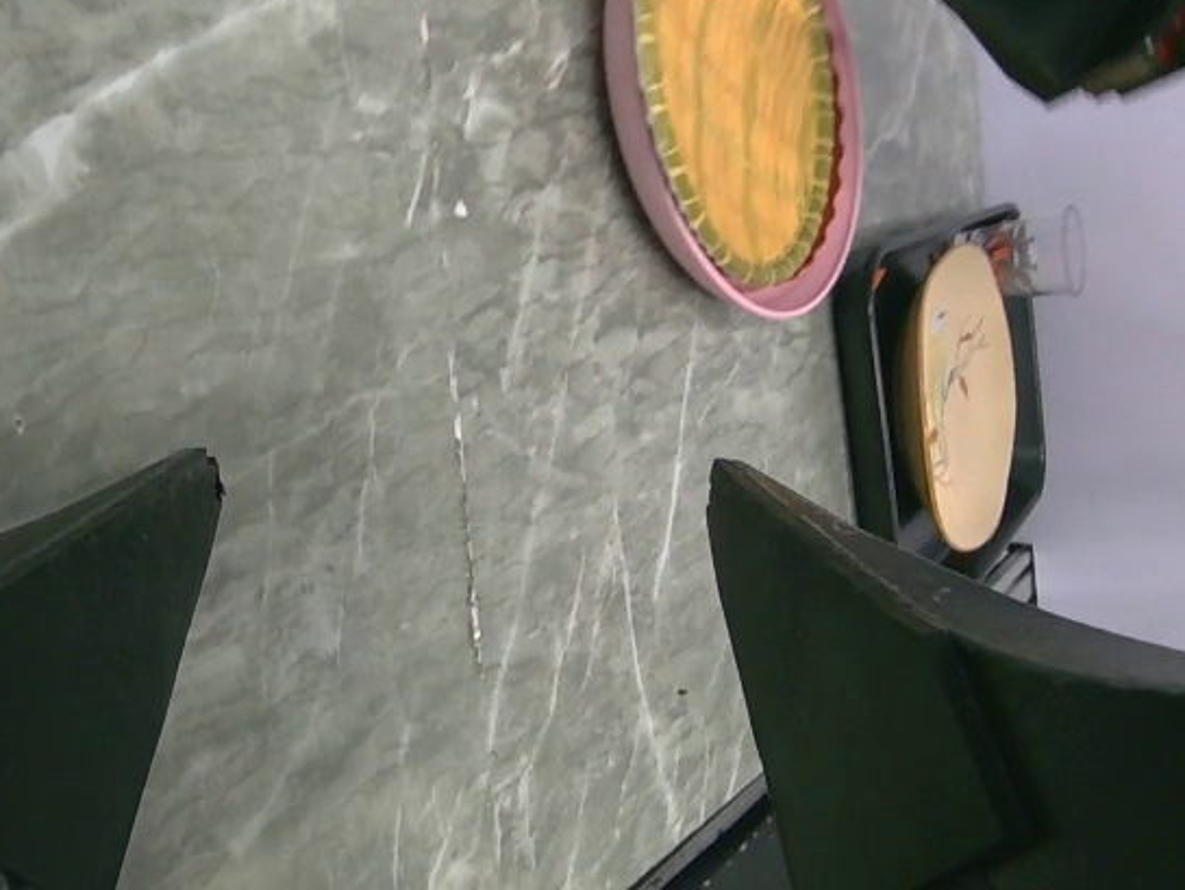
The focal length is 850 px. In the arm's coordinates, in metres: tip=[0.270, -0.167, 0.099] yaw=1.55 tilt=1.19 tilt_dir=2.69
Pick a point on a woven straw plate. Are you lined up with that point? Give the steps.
Woven straw plate: at (738, 79)
Where the gripper would land if lowered vertically: (219, 472)
Error right in the picture ≈ 0.218 m
Error up in the picture ≈ 0.173 m
Picture right, in the arm's axes = (cos(yaw), sin(yaw)) = (cos(1.55), sin(1.55)) = (0.021, 1.000)
Picture up, in the arm's axes = (-sin(yaw), cos(yaw)) = (-1.000, 0.021)
Move = error right * picture right + error up * picture up = 0.218 * (0.021, 1.000) + 0.173 * (-1.000, 0.021) = (-0.168, 0.222) m
Target = tip + move = (0.270, -0.167) + (-0.168, 0.222) = (0.102, 0.055) m
Length of the move = sqrt((-0.168)^2 + 0.222^2) = 0.278 m
Lined up (within 0.02 m)? 0.278 >= 0.02, so no
